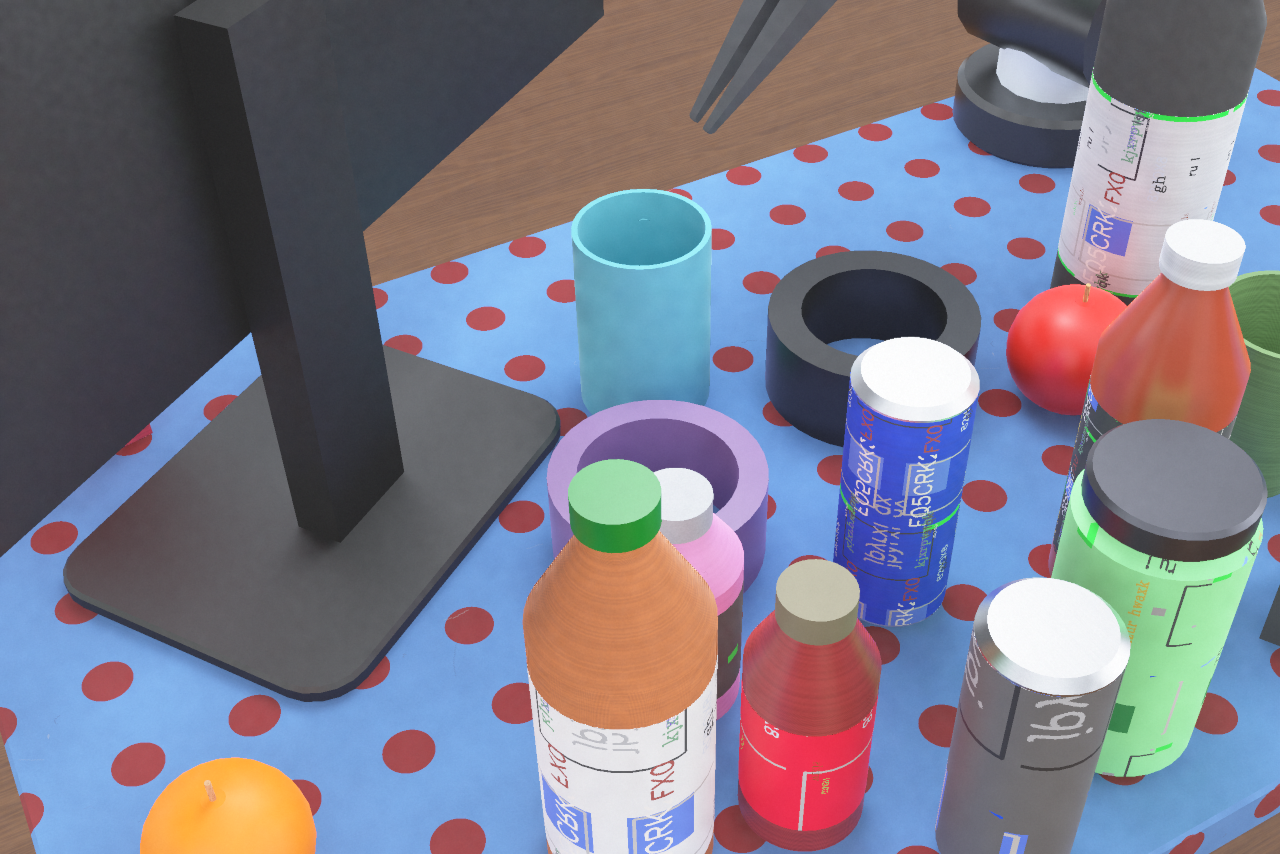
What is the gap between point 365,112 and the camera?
694 mm

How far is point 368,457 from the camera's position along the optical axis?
735 millimetres

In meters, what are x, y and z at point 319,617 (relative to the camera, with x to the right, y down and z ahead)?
(-0.147, 0.087, 0.700)

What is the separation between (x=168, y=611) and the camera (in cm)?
70.5

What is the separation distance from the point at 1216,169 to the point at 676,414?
0.990 ft

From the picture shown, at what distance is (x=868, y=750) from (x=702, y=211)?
0.30 metres

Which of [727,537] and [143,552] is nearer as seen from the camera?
[727,537]

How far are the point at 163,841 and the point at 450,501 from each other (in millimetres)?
239

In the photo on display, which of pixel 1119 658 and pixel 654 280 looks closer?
pixel 1119 658

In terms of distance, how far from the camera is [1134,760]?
624mm

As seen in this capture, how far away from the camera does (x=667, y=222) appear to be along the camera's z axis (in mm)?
793

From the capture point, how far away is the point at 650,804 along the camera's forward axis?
54.8cm

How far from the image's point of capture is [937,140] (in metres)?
1.01

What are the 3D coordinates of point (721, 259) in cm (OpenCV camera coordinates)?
(4.9, -10.1, 91.8)

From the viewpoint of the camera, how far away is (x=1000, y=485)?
2.524 feet

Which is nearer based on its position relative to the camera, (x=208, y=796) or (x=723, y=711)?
(x=208, y=796)

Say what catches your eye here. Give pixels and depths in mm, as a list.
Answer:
- monitor (216,240): 626 mm
- can (904,475): 633 mm

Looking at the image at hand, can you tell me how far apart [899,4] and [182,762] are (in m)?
2.42
